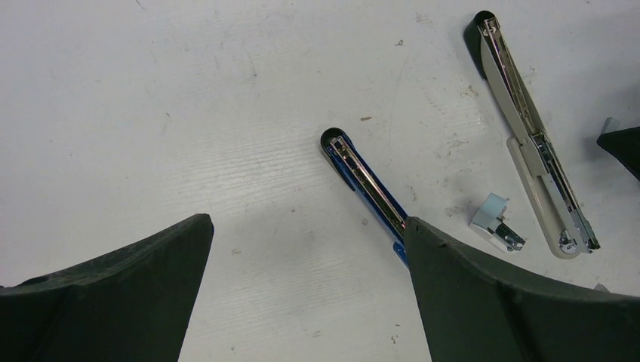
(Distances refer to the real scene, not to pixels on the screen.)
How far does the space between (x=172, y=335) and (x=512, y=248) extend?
0.358m

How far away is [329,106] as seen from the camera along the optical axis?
0.346m

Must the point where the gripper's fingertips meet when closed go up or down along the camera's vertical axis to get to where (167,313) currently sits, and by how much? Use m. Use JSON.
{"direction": "down", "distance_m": 0.025}

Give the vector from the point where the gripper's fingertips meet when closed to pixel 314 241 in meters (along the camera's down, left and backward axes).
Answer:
(0.042, -0.001, -0.192)

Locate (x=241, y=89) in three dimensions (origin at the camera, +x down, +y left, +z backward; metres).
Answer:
(-0.099, 0.079, -0.336)

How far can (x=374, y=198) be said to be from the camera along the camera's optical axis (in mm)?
324

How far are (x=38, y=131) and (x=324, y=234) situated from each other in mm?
299

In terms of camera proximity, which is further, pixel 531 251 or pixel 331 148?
pixel 531 251

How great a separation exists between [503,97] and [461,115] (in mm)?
45

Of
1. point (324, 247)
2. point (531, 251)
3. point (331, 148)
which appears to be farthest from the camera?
point (531, 251)

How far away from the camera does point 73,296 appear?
0.216 feet

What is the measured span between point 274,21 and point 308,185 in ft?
0.576

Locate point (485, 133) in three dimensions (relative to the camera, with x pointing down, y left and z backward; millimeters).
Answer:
(-58, -188, -365)

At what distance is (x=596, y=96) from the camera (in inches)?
15.00

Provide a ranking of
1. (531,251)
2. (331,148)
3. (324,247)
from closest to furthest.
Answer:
(331,148) < (324,247) < (531,251)

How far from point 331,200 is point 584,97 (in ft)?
1.064

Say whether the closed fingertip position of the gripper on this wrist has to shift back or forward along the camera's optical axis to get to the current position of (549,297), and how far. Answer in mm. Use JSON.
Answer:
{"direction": "back", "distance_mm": 92}

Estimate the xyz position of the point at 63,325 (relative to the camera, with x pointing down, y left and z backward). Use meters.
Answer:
(0.028, 0.050, -0.064)

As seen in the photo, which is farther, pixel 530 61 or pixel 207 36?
pixel 530 61

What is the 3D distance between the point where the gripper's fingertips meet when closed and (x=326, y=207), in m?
0.195

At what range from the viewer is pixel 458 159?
36.1 cm

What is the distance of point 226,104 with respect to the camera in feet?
1.096

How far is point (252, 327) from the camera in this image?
333 millimetres

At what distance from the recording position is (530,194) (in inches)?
14.36

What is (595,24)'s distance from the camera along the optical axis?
38.3 centimetres

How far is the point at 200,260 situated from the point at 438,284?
94 millimetres
